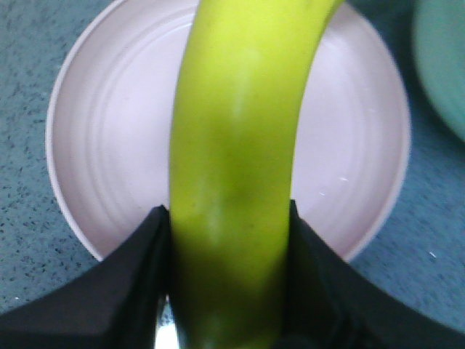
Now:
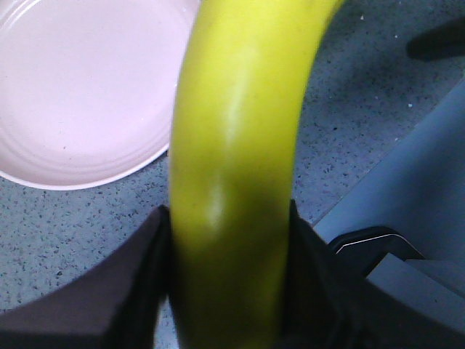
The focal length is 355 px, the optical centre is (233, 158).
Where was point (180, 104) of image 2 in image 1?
moved
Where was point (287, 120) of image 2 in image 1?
moved
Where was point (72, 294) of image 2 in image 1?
on the gripper
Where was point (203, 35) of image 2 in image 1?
moved
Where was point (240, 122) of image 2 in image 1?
moved
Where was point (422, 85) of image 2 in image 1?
out of view
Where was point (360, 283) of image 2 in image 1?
on the gripper
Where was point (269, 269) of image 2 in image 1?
moved
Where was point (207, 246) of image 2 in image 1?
moved
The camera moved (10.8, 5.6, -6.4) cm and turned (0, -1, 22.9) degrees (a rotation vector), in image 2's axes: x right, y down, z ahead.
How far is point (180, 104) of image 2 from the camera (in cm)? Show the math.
In image 1: it moved, so can't triangulate
Estimated depth ~ 10.4 cm
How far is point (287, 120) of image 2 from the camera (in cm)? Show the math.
In image 1: it moved, so can't triangulate
Estimated depth ~ 10.0 cm
